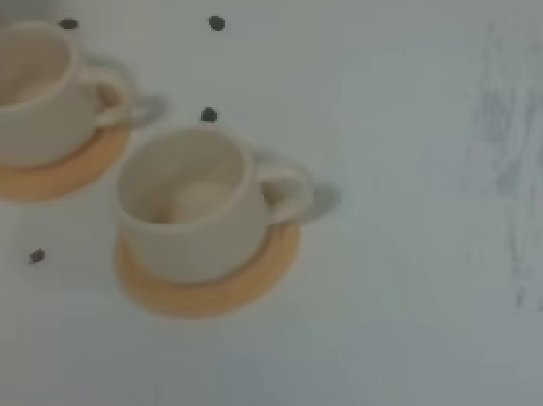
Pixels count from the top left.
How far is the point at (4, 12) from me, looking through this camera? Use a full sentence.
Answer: The distance between the lens and the point at (4, 12) is 23.5 inches.
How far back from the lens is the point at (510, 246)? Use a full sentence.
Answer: Measured from the camera, the point at (510, 246) is 17.5 inches away.
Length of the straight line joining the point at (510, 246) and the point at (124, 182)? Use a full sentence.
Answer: The vector from the point at (510, 246) to the point at (124, 182) has a length of 5.9 inches.
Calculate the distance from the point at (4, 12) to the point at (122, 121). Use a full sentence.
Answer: The point at (4, 12) and the point at (122, 121) are 4.6 inches apart.
